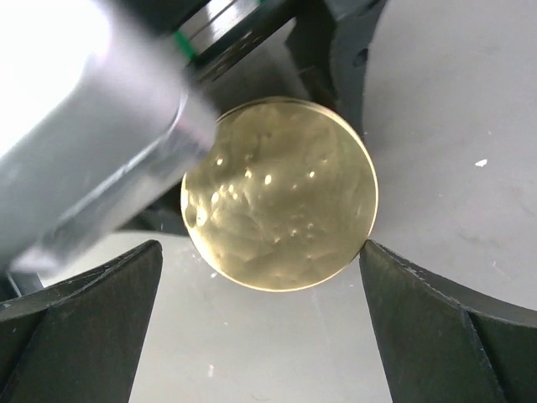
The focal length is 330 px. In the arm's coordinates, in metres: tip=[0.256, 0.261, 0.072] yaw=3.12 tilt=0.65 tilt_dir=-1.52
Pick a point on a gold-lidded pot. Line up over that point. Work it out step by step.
Gold-lidded pot: at (280, 201)
Going straight down, the gripper lands at: (260, 248)
Offset right in the image ≈ 0.008 m
Offset up in the image ≈ 0.024 m
Image right, in the arm's axes = (cos(yaw), sin(yaw)) = (cos(3.12), sin(3.12)) = (-1.000, 0.022)
Image up, in the arm's axes = (-sin(yaw), cos(yaw)) = (-0.022, -1.000)
Move = offset right × image right + offset up × image up = 0.008 × (-1.000, 0.022) + 0.024 × (-0.022, -1.000) = (-0.009, -0.024) m
Target = tip + move = (0.256, 0.261) + (-0.009, -0.024) = (0.247, 0.237) m
Distance to move = √((-0.009)² + (-0.024)²) = 0.026 m
Lined up before moving (within 0.02 m)? 0.026 ≥ 0.02, so no
